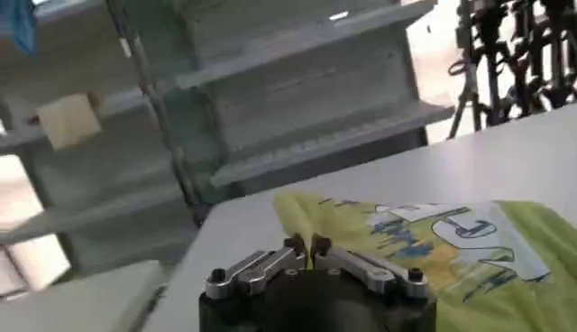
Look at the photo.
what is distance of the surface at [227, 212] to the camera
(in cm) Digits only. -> 56.0
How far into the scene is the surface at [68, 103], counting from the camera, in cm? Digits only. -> 101.4
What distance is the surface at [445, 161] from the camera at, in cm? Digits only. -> 48.7
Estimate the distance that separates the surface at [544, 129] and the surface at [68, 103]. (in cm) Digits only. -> 130.7
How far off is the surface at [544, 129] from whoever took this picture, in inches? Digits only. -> 19.4
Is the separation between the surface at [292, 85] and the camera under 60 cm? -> No
